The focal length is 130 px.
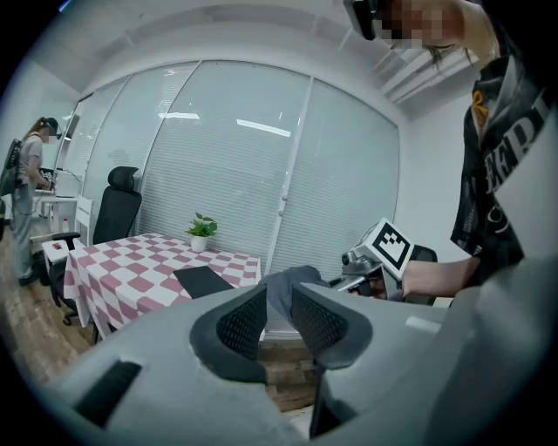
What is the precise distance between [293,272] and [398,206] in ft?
4.899

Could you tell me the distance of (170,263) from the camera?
47.2 cm

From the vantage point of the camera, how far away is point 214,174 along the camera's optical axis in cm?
82.4

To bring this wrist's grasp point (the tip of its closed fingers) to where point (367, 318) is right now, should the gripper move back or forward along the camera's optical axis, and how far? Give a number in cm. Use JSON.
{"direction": "back", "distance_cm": 5.8}

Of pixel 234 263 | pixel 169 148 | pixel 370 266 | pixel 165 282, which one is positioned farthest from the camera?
pixel 169 148

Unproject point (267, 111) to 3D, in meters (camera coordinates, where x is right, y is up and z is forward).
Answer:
(-0.092, 0.854, 0.834)

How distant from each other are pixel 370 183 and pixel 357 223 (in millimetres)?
386

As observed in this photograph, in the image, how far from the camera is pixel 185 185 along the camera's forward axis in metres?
0.798

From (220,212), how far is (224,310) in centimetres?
87.4

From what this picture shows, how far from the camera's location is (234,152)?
2.726ft

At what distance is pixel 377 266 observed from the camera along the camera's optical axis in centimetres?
13.6

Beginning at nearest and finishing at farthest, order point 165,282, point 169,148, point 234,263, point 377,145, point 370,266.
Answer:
1. point 370,266
2. point 165,282
3. point 234,263
4. point 169,148
5. point 377,145

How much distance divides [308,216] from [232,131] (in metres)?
0.830

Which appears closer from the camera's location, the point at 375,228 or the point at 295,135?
the point at 375,228

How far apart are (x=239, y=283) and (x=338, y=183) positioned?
37.34 inches

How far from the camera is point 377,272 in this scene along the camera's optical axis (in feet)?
0.451

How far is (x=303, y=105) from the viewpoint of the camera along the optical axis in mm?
863

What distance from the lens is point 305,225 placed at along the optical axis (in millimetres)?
929

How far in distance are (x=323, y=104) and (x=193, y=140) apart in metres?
1.118

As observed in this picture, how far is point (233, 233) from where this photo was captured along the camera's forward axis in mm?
869

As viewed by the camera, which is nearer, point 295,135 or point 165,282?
point 165,282

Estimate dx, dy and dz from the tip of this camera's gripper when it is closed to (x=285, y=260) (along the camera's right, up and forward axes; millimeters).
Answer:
(37, -224, 816)

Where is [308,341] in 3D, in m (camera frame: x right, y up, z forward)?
(0.023, -0.096, 0.083)

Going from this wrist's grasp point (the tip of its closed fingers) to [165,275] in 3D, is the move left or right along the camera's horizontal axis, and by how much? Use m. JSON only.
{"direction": "left", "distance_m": 0.433}

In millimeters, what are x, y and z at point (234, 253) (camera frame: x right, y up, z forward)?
(-299, -212, 850)

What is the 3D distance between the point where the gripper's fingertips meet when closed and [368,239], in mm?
122

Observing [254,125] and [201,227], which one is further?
[254,125]
